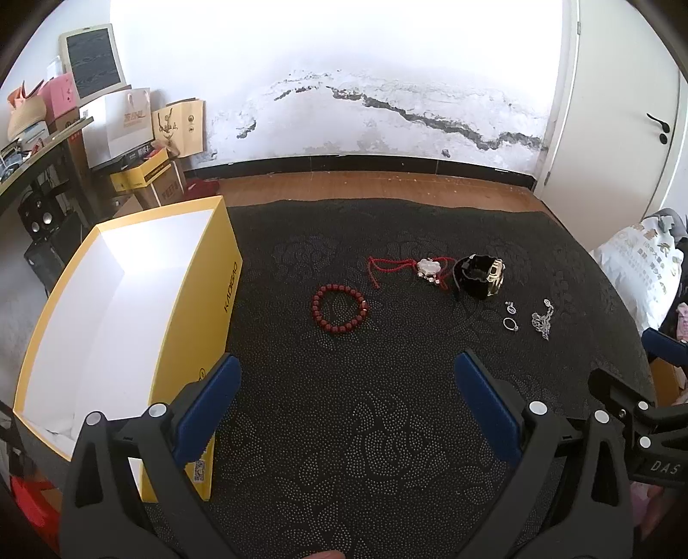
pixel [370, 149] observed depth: 1445 millimeters.
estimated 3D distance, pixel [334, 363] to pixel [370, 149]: 1475 millimeters.
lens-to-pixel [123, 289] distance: 313 millimeters.
